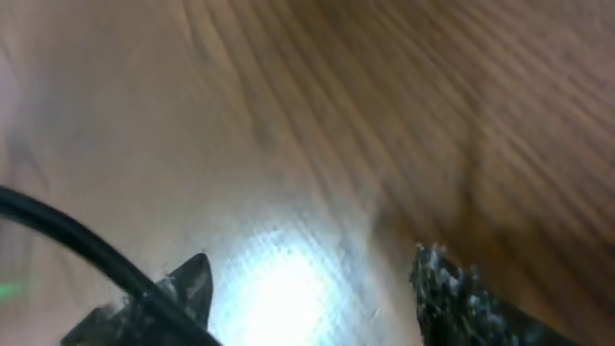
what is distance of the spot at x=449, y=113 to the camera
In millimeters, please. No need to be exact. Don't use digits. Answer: one hundred thirty-five millimetres
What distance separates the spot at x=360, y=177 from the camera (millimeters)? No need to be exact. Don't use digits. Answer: one hundred forty-seven millimetres
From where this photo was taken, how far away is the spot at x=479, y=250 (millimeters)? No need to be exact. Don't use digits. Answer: one hundred twenty-three millimetres
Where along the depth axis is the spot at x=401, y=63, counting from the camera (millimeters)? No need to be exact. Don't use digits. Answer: one hundred forty-seven millimetres
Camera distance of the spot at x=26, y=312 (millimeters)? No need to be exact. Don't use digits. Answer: two hundred fifty-two millimetres
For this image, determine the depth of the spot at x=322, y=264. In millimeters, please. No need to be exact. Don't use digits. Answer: one hundred forty-nine millimetres
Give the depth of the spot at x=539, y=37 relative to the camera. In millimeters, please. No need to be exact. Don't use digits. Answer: one hundred twenty-four millimetres
